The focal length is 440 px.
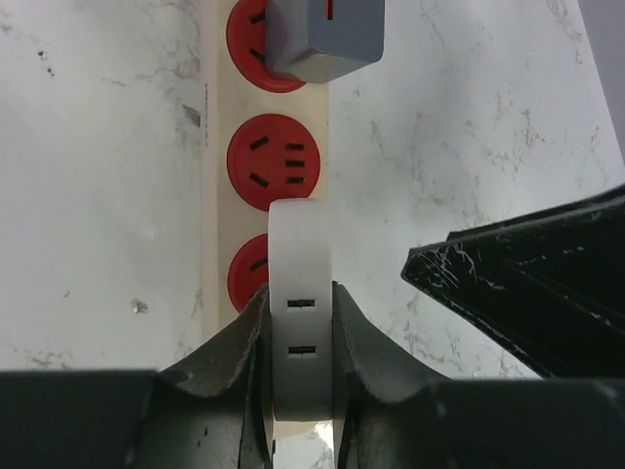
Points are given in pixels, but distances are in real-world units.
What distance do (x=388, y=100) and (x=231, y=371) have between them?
185 mm

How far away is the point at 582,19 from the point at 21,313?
0.38m

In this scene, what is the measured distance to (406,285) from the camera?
24.4 cm

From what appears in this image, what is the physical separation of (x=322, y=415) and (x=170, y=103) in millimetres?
131

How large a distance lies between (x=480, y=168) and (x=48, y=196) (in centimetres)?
22.9

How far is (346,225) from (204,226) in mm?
80

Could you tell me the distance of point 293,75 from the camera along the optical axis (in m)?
0.15

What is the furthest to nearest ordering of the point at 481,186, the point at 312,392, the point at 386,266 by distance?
the point at 481,186 > the point at 386,266 > the point at 312,392

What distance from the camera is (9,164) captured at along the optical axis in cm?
14.9

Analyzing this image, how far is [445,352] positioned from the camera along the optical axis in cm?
26.3

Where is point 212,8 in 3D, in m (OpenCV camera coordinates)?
(-0.035, -0.079, 0.151)

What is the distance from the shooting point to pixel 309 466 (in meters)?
0.22

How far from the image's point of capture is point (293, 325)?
0.12 m

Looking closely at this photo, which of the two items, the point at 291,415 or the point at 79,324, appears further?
the point at 79,324

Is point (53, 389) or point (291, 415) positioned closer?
point (53, 389)

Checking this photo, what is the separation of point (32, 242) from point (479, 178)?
235 mm

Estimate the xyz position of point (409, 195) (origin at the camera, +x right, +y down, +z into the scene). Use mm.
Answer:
(54, -22, 239)

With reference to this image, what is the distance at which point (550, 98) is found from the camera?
295 millimetres

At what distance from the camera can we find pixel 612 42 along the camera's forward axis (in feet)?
1.05

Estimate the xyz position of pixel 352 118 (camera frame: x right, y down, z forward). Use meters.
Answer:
(0.020, -0.058, 0.217)

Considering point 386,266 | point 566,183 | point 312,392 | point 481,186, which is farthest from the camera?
point 566,183

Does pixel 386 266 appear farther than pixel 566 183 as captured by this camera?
No

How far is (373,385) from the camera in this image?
0.217ft
